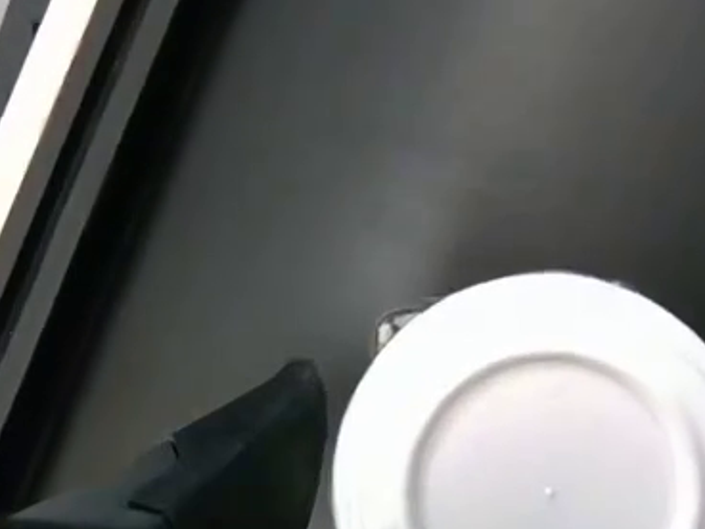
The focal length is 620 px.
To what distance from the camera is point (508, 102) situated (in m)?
0.172

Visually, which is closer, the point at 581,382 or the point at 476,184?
the point at 581,382

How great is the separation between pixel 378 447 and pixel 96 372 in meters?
0.128

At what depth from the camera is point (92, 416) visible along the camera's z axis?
0.605 feet

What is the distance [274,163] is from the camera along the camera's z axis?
182 mm

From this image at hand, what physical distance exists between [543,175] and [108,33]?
12.3cm

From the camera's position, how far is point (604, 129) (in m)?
0.167

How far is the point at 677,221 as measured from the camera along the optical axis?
161 mm

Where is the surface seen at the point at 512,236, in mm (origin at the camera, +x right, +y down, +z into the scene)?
(45, -8, 169)

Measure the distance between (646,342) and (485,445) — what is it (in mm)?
25

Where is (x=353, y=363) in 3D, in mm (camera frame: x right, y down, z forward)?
(1, 27, 173)

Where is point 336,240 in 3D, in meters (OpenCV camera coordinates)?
(-0.004, -0.007, 0.177)

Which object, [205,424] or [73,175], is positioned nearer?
[205,424]

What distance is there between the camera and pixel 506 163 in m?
0.171

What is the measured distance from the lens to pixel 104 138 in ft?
0.574

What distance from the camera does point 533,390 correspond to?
7.9cm

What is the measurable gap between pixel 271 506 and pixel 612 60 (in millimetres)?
151

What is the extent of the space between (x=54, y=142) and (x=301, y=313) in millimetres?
77

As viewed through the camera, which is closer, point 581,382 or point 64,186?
point 581,382

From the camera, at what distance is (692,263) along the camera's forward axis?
0.160 m

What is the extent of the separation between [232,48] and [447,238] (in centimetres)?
8.2
